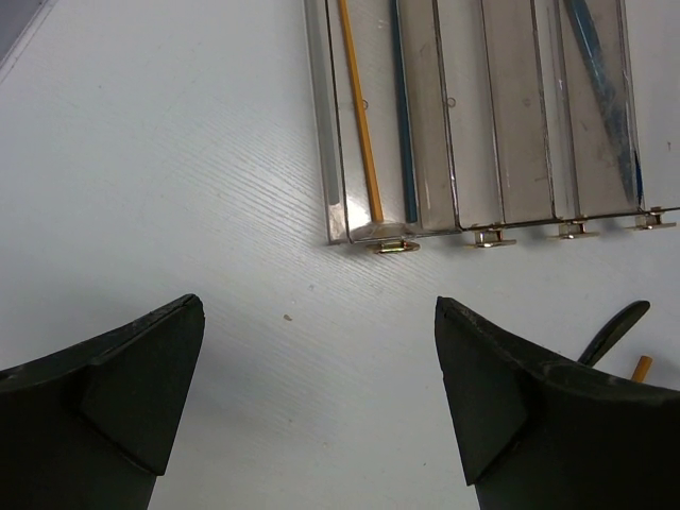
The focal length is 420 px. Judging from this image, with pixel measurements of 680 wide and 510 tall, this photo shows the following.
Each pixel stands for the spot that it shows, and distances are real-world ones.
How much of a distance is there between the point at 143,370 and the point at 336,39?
0.310 meters

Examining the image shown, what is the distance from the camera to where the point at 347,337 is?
1.094 feet

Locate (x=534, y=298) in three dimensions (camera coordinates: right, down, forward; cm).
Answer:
(18.2, 3.5, 37.1)

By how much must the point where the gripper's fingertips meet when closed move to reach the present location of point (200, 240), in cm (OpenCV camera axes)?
(-9.3, -3.0, 16.0)

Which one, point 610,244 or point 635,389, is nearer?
point 635,389

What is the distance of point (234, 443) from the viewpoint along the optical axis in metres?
0.314

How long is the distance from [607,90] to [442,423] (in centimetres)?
34.3

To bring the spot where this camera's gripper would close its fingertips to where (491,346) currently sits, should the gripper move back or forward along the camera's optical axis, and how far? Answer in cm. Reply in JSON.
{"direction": "back", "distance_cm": 5.4}

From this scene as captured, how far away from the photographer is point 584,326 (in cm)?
38.3

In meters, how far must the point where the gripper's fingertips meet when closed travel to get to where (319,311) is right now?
0.181

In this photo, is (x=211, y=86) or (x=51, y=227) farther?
(x=211, y=86)

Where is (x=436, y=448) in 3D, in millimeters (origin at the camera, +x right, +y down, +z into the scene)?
(88, 160, 349)

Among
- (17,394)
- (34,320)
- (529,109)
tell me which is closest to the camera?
(17,394)

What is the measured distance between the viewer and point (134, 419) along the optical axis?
10.0cm

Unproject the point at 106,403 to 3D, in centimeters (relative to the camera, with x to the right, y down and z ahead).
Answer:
(-4.8, 3.1, 8.8)

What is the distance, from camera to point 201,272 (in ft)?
1.016

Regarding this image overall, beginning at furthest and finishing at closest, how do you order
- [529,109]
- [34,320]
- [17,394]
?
[529,109], [34,320], [17,394]

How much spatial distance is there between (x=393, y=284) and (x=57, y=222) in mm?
252

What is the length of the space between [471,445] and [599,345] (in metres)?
0.347

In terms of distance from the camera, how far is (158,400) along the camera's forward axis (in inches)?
4.47

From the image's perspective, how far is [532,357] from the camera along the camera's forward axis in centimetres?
8.9

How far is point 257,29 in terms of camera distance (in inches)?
12.59

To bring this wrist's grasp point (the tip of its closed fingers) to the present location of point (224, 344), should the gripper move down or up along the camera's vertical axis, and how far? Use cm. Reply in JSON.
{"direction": "down", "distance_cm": 4.8}

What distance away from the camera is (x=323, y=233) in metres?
0.330

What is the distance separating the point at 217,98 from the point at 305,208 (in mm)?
106

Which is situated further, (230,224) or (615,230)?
(615,230)

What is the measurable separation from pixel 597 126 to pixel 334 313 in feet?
0.993
